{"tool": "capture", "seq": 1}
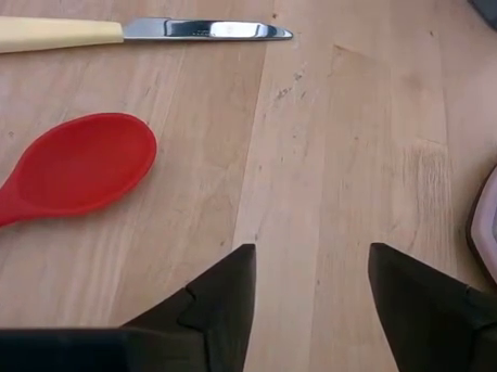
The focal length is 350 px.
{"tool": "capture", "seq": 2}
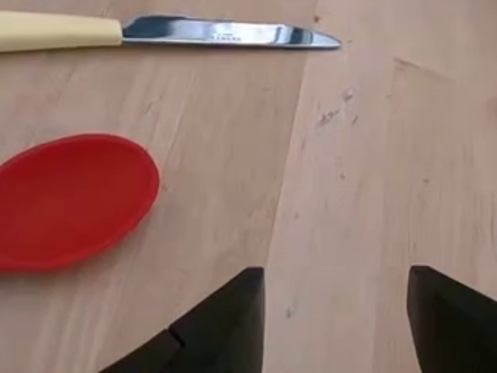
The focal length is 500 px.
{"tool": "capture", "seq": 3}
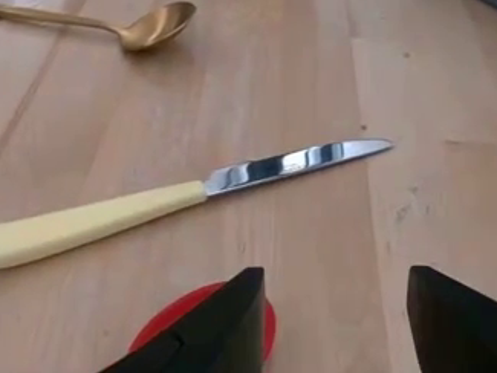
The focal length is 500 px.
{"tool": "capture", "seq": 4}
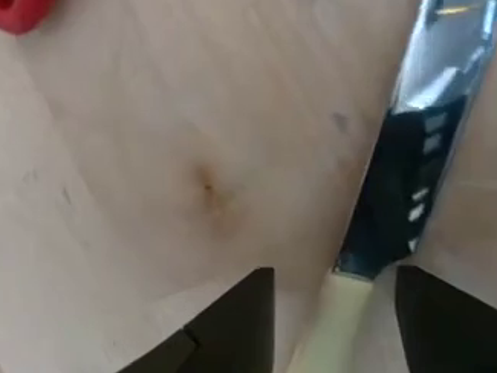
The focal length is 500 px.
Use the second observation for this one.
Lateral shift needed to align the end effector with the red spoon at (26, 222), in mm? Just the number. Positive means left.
+94

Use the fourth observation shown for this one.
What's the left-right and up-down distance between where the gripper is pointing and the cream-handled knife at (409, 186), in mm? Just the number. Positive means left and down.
-14, -23

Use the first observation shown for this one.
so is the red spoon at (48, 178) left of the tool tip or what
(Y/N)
Y.

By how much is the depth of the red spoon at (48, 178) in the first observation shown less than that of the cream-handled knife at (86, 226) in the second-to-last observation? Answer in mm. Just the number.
63

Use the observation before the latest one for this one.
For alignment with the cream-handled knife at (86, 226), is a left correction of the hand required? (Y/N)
Y.

